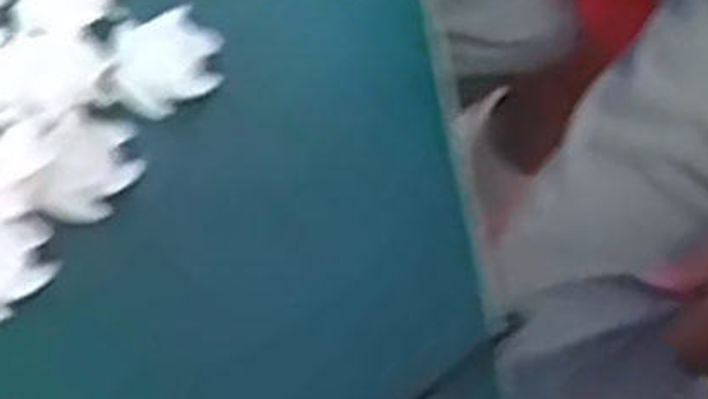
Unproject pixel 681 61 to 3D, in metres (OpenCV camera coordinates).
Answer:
(0.167, -0.071, 0.654)

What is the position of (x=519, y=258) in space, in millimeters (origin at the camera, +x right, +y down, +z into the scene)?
(85, 30, 661)

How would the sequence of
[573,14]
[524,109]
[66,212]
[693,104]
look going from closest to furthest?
[66,212] → [693,104] → [573,14] → [524,109]

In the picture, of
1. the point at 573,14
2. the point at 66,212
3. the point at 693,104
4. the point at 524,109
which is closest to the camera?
the point at 66,212

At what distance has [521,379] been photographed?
0.637 metres

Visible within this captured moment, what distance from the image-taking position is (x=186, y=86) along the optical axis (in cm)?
49.4

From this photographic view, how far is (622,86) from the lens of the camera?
0.672 metres

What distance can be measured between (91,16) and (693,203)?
0.294 m

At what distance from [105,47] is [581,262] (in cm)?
26.3

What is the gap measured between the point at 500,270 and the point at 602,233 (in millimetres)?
65

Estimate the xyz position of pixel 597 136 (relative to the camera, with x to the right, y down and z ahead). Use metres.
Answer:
(0.126, -0.033, 0.665)

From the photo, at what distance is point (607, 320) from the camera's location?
592mm

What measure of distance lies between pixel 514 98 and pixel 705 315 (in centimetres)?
49.6

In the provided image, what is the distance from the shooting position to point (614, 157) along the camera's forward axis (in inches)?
25.36

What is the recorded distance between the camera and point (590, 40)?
0.941 meters

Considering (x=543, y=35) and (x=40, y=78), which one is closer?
(x=40, y=78)

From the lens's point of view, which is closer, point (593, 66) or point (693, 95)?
point (693, 95)

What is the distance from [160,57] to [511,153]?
23.36 inches

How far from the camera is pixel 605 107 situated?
0.673m

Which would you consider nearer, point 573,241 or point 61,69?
point 61,69

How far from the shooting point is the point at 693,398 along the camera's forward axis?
64.5 centimetres

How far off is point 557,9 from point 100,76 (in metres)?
0.499

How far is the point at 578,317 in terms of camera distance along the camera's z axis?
60.0 cm
